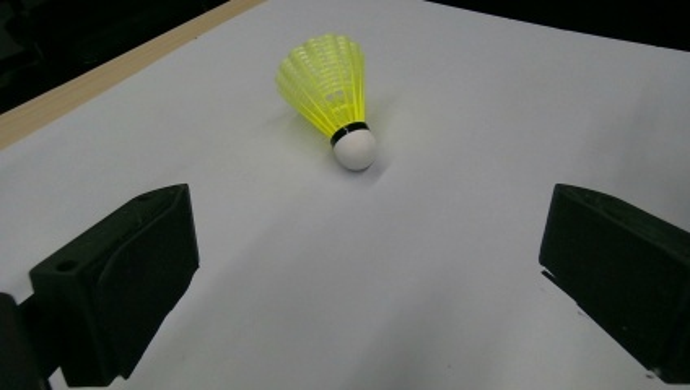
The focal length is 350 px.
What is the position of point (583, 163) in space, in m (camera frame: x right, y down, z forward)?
(0.154, -0.021, 0.226)

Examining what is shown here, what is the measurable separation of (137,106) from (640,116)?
0.383m

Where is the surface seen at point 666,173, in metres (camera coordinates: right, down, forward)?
(0.199, -0.014, 0.218)

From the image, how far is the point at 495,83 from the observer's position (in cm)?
28.6

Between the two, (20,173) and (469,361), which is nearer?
(469,361)

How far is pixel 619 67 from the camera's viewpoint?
0.960ft

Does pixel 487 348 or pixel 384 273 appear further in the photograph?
pixel 384 273

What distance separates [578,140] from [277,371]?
0.237 metres

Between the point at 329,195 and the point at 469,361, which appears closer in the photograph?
the point at 469,361

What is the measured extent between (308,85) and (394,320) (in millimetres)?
150

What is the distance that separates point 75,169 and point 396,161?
219 millimetres

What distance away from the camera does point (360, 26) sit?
358mm

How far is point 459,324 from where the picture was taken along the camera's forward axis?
6.49 inches

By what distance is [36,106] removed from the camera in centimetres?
33.2

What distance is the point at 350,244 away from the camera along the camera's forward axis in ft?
0.641

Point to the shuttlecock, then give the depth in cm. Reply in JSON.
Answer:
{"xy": [331, 85], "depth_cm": 22.2}

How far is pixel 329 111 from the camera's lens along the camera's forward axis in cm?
22.3

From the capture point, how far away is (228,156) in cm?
24.4
